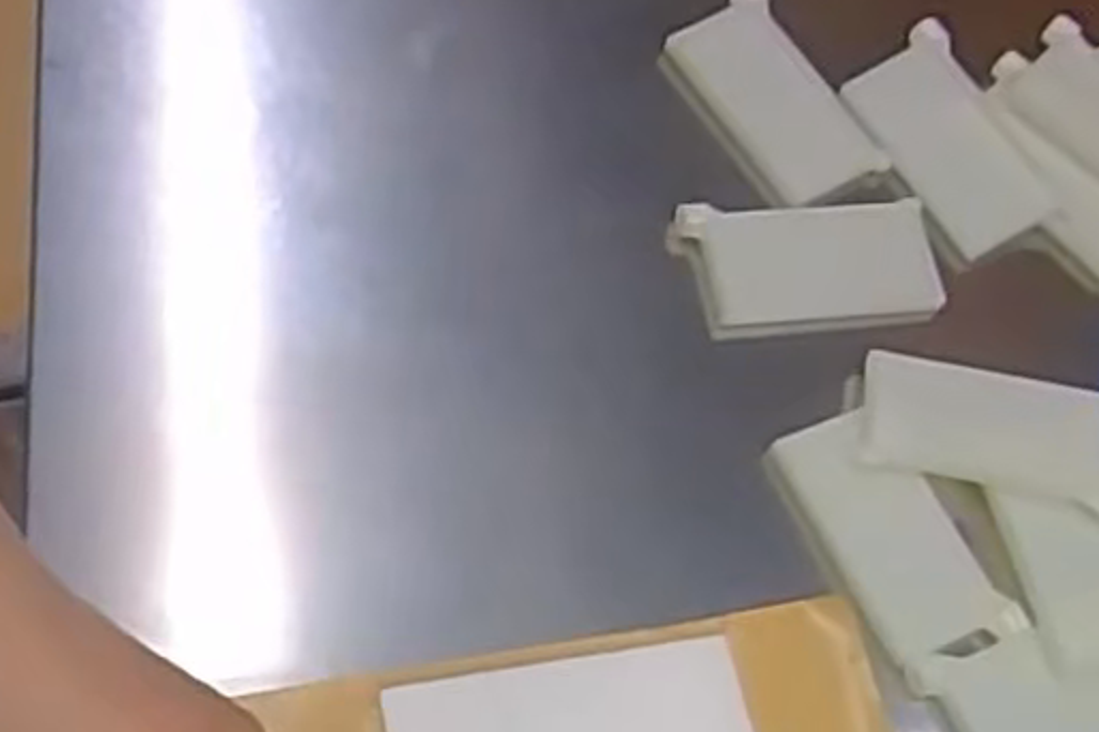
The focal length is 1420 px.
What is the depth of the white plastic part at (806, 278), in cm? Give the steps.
Edges: (671, 250), (931, 245)
Real size ≈ 8.1 cm
Apparent size = √((931 - 671)² + (250 - 245)²) = 260 px
Distance = focal length · real size / apparent size = 1420 · 8.1 / 260 = 44.2 cm
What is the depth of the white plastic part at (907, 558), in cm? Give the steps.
Edges: (818, 423), (967, 652)
Real size ≈ 7.8 cm
Apparent size = √((967 - 818)² + (652 - 423)²) = 273 px
Distance = focal length · real size / apparent size = 1420 · 7.8 / 273 = 40.6 cm
